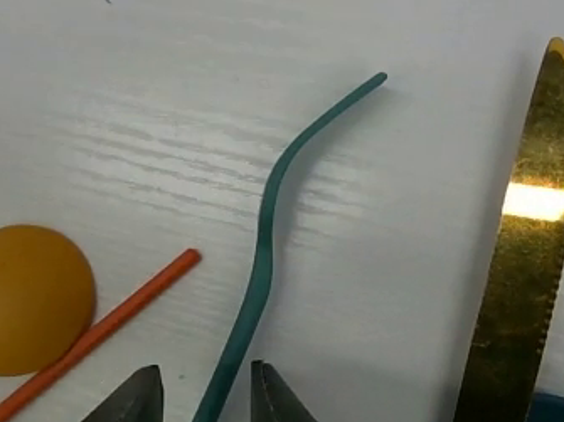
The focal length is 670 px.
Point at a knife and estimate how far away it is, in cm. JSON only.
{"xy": [549, 167], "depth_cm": 14.7}
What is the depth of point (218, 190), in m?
0.178
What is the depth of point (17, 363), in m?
0.183
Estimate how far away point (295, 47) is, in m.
0.171
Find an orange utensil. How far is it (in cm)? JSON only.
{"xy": [17, 296], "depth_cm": 18.2}
